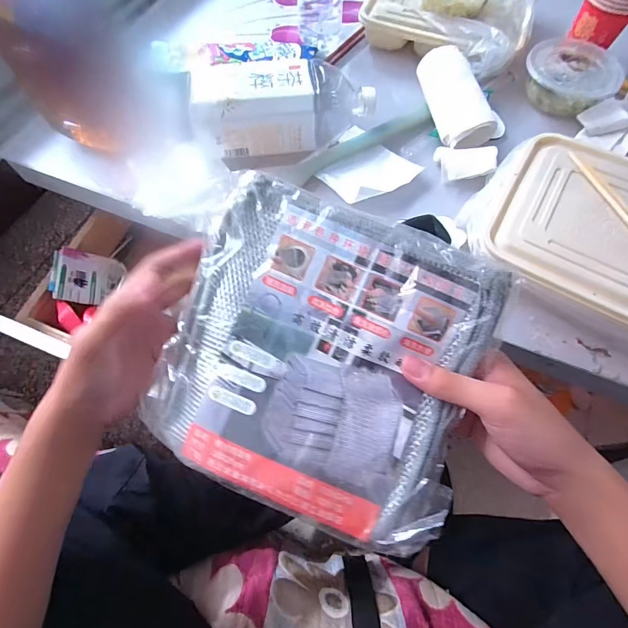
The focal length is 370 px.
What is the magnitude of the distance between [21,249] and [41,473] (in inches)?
32.16

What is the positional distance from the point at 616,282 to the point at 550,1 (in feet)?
1.807

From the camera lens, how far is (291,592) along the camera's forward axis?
15.75 inches

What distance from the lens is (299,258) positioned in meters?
0.252

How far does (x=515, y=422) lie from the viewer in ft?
0.715

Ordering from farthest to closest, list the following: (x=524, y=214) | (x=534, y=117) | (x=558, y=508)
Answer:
(x=534, y=117) > (x=524, y=214) > (x=558, y=508)

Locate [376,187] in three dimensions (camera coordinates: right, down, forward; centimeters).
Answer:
(7.1, -14.2, 41.4)

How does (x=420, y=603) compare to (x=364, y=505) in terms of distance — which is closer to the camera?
(x=364, y=505)

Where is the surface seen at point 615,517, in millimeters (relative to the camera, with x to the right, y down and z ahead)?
(179, 121, 219)

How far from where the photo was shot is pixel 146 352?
30.2cm

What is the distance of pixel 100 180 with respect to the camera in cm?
43.3

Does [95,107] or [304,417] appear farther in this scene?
[95,107]

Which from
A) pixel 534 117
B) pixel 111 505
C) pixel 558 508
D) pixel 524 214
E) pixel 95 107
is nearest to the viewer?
pixel 558 508

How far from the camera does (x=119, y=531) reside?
0.330m

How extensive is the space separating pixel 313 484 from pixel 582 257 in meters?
0.318

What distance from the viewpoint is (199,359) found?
25.5cm

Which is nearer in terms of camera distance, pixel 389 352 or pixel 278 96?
pixel 389 352

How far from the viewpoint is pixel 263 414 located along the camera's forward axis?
245mm

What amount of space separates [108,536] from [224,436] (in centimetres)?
18.5

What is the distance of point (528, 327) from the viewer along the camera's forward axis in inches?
14.16

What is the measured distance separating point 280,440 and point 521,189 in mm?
348

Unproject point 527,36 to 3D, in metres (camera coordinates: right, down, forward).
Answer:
(0.279, -0.361, 0.480)

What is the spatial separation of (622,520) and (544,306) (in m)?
0.191
